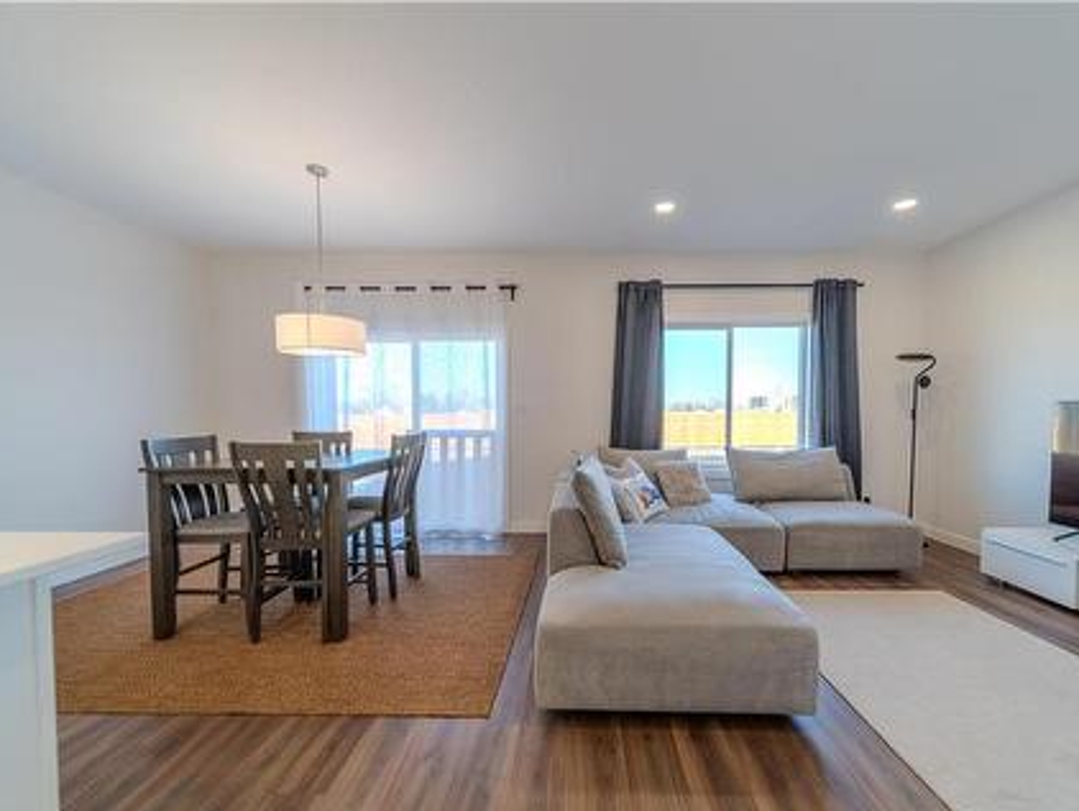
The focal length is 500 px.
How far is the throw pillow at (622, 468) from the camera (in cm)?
367.6
